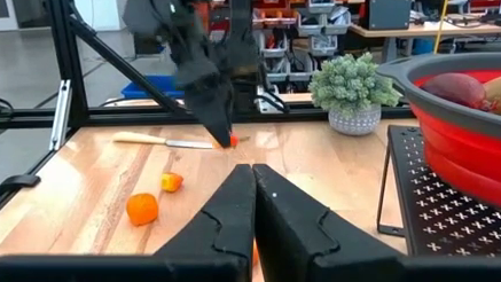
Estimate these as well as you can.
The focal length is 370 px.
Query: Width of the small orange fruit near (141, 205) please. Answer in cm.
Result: 4.0
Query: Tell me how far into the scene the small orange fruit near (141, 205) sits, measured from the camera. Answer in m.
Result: 0.482
